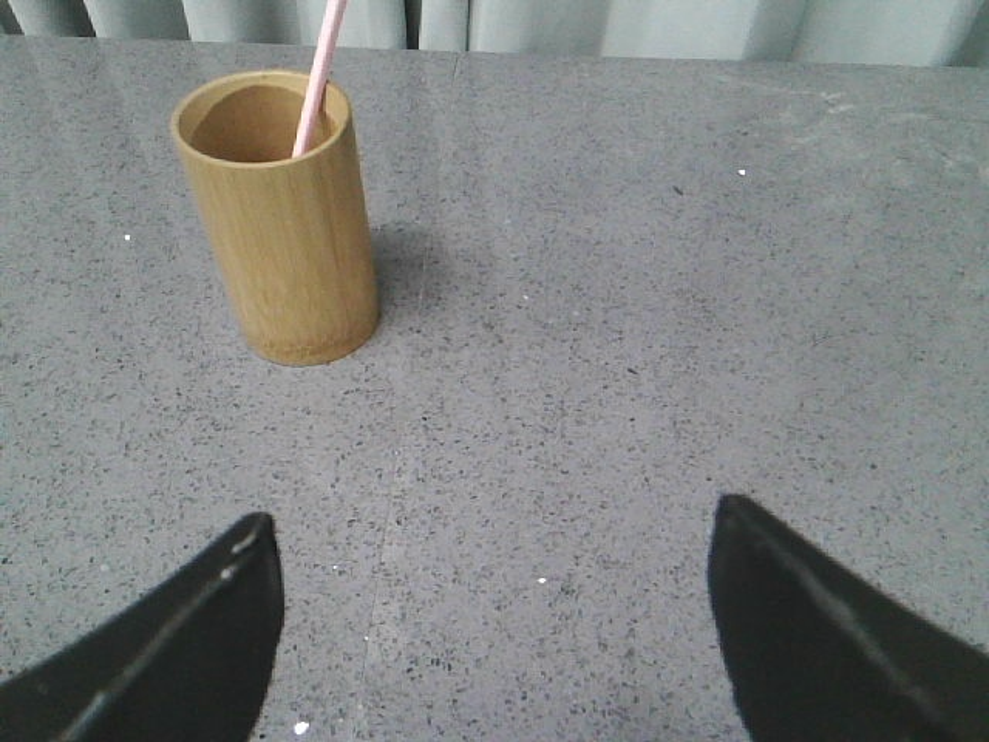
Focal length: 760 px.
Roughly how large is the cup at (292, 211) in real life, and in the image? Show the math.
Real span: about 14.8 cm
Edge pixels: (244, 73), (342, 356)
Span in pixels = sqrt((342 - 244)^2 + (356 - 73)^2) = 299 px
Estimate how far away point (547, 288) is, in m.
0.458
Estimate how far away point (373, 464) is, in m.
0.371
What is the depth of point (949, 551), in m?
0.345
